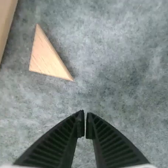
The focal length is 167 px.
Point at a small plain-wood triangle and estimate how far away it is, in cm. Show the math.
Pixel: (47, 57)
Edge pixels: (28, 68), (56, 51)
Size in the image = √((56 − 28)² + (68 − 51)²) = 33 px
Actual size ≈ 2.5 cm
Distance = focal length × actual size / size in the image = 167 × 2.5 / 33 = 12.7 cm
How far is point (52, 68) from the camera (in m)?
0.129
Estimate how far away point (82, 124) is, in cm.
11.6
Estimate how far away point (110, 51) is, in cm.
13.3
